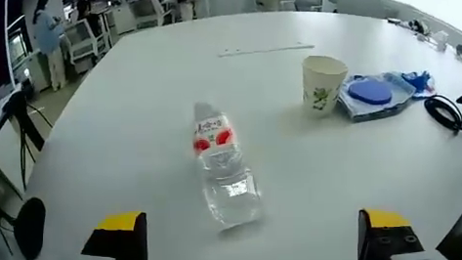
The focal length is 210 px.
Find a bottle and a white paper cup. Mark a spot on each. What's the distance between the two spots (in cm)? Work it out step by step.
Bottle: at (230, 188), depth ≈ 18.3 cm
White paper cup: at (318, 85), depth ≈ 28.3 cm
Gap across the image ≈ 16.3 cm
Depth gap = 28.3 - 18.3 = 10.0 cm
Straight-line distance = √(gap across the image² + depth gap²) = √(16.3² + 10.0²) = 19.1 cm
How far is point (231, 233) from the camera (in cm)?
18.5
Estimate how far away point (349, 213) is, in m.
0.193
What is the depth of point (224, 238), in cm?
18.1
